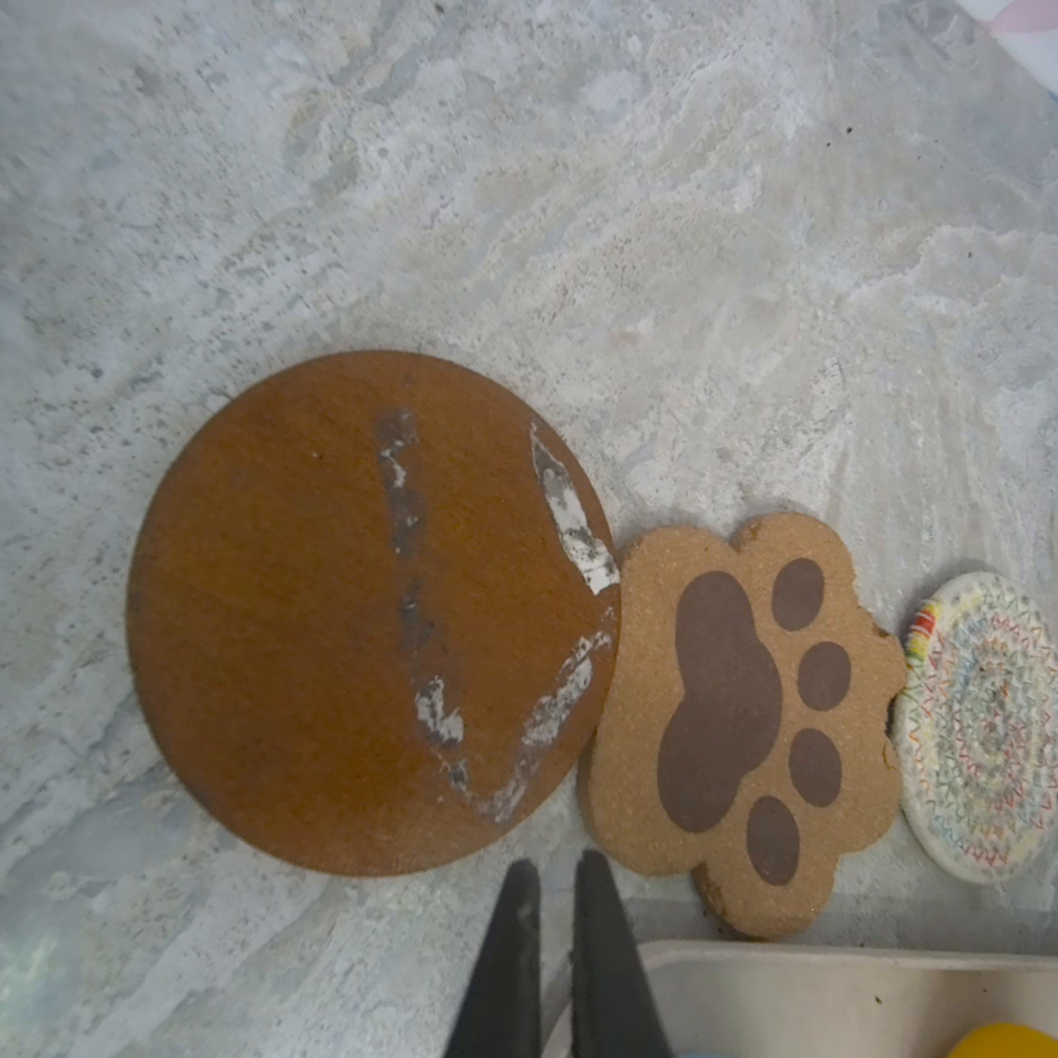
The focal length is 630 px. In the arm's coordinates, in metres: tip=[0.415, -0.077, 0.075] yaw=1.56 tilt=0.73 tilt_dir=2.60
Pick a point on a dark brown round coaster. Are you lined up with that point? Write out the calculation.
Dark brown round coaster: at (371, 586)
Spot straight below the gripper: (451, 815)
Error right in the picture ≈ -0.019 m
Error up in the picture ≈ 0.046 m
Picture right, in the arm's axes = (cos(yaw), sin(yaw)) = (cos(1.56), sin(1.56)) = (0.011, 1.000)
Picture up, in the arm's axes = (-sin(yaw), cos(yaw)) = (-1.000, 0.011)
Move = error right × picture right + error up × picture up = -0.019 × (0.011, 1.000) + 0.046 × (-1.000, 0.011) = (-0.046, -0.018) m
Goal = tip + move = (0.415, -0.077) + (-0.046, -0.018) = (0.369, -0.095) m
Length of the move = √((-0.046)² + (-0.018)²) = 0.049 m
Lined up (within 0.02 m)? 0.049 ≥ 0.02, so no
